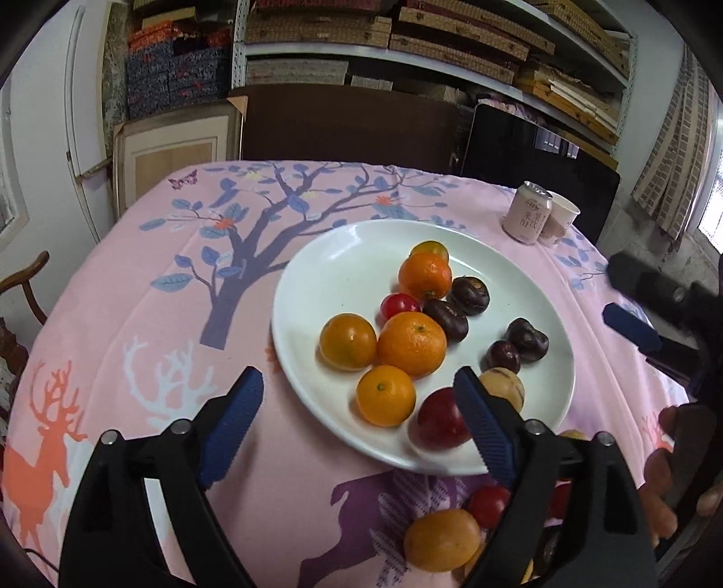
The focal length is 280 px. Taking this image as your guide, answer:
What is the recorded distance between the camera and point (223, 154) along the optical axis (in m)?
0.857

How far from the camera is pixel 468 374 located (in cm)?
10.4

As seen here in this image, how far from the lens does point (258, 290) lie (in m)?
0.238

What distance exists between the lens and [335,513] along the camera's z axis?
0.416ft

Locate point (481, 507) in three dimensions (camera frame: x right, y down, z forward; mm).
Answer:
(72, 122, 116)

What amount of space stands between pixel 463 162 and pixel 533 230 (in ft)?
2.375

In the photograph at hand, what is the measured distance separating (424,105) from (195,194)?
2.983ft

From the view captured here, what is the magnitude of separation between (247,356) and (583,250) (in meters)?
0.571

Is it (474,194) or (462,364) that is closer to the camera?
(462,364)

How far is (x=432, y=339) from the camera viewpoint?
17.1 cm

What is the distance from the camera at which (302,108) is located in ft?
2.736

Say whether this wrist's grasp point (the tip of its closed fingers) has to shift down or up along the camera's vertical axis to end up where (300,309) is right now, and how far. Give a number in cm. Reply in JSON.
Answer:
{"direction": "up", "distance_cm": 2.7}

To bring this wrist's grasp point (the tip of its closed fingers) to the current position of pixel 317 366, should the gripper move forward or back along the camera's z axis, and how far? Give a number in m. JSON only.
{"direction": "forward", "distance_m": 0.054}

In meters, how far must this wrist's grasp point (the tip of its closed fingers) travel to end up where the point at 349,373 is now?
0.059

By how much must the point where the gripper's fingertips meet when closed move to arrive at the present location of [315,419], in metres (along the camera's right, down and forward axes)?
(-0.027, 0.044, 0.038)

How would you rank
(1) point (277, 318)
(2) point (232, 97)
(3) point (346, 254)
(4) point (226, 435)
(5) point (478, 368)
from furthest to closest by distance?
(2) point (232, 97) > (3) point (346, 254) > (5) point (478, 368) > (1) point (277, 318) > (4) point (226, 435)

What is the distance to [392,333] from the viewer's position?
173mm

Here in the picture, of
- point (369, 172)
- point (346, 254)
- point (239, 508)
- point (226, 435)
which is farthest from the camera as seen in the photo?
point (369, 172)

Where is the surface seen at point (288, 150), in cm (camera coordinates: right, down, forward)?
(-26.2, -55.7, 91.9)

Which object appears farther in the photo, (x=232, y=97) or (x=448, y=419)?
(x=232, y=97)

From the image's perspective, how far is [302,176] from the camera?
0.423 metres

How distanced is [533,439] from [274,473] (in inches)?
5.61

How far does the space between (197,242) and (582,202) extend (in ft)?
5.216

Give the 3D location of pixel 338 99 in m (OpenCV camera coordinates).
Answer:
(-0.071, -0.729, 0.828)

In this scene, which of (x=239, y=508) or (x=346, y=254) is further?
(x=346, y=254)

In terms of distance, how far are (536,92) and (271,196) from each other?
46.08 inches

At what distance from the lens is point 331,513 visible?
0.415 feet
